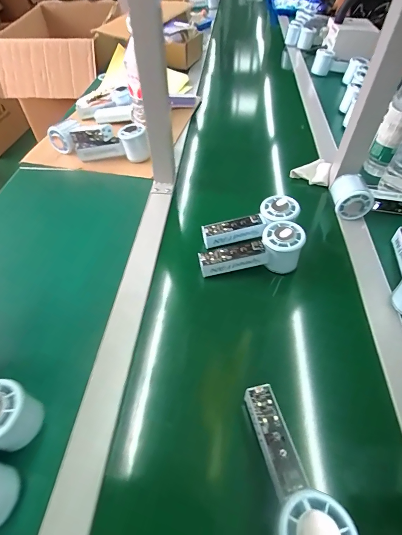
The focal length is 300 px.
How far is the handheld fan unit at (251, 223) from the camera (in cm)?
46.1
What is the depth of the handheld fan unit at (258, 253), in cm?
43.1
